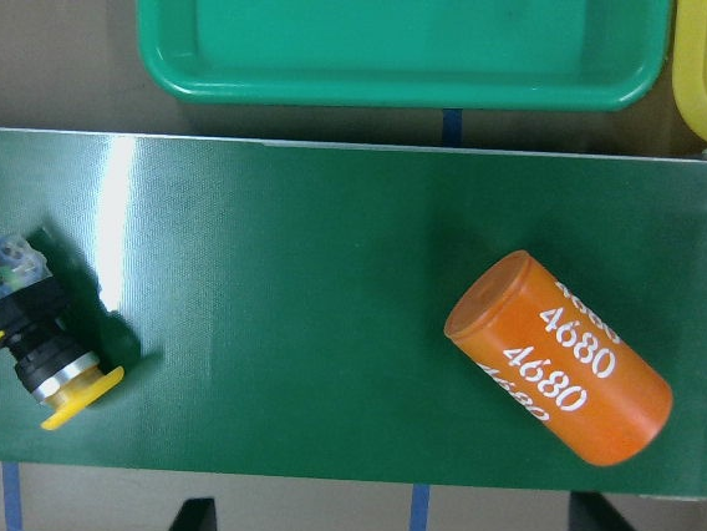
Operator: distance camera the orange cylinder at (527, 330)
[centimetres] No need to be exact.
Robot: 20 cm
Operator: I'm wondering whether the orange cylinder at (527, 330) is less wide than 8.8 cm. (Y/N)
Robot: Y
